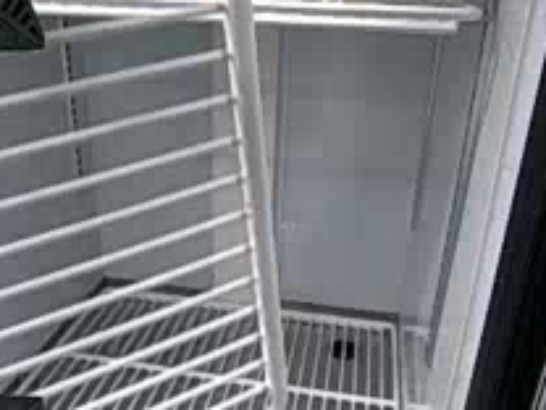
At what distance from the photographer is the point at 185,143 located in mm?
805

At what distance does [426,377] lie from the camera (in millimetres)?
502

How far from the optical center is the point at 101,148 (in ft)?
2.701

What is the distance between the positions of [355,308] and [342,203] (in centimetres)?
17.3

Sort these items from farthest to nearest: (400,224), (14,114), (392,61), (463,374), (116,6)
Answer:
(400,224) > (392,61) > (14,114) > (116,6) > (463,374)

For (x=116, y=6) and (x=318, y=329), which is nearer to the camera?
(x=116, y=6)

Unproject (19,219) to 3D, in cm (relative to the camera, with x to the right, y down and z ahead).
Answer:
(-30.3, 1.7, 67.3)

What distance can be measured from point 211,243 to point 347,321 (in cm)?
23.4

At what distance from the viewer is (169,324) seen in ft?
2.697

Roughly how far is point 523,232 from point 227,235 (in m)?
0.582

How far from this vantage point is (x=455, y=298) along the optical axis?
1.328 feet

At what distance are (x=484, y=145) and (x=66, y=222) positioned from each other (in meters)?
0.602

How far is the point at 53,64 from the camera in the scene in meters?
0.725

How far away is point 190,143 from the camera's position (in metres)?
0.804

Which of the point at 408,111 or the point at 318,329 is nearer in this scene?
the point at 408,111

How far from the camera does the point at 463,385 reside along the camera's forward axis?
344 mm

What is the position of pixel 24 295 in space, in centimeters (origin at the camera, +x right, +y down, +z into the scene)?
(-30.8, 11.3, 69.6)

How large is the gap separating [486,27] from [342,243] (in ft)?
1.555

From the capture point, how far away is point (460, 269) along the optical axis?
40.1cm

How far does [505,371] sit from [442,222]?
0.211 m

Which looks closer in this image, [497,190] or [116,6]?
[497,190]

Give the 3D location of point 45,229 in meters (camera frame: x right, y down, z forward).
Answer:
(-0.297, 0.033, 0.737)

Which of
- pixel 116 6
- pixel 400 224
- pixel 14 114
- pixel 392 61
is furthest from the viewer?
pixel 400 224
